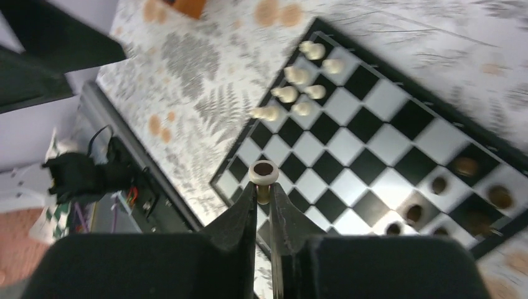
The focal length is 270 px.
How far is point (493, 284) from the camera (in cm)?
24.4
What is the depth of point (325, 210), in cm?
31.6
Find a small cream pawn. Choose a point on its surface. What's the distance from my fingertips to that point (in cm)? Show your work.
Where the fingertips would meet: at (265, 185), depth ≈ 14.9 cm
Small cream pawn: at (332, 65), depth ≈ 29.2 cm
Ahead = object depth - fingertip depth = 29.2 - 14.9 = 14.3 cm
Right of the fingertips ≈ 7.3 cm
Down from the fingertips ≈ -11.3 cm
Total distance = sqrt(ahead^2 + right^2 + down^2) = sqrt(14.3^2 + 7.3^2 + (-11.3)^2) = 19.6 cm
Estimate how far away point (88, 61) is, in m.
0.216
